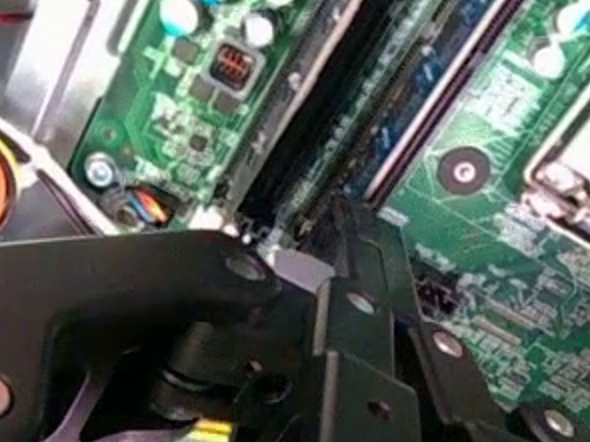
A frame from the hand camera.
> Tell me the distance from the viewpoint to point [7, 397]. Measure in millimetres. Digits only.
74
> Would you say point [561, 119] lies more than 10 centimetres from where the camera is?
yes
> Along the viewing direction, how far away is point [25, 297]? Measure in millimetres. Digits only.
89
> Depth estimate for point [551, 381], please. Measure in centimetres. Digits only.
21.0
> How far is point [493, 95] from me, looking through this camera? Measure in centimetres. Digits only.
17.8
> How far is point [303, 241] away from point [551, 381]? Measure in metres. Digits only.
0.080
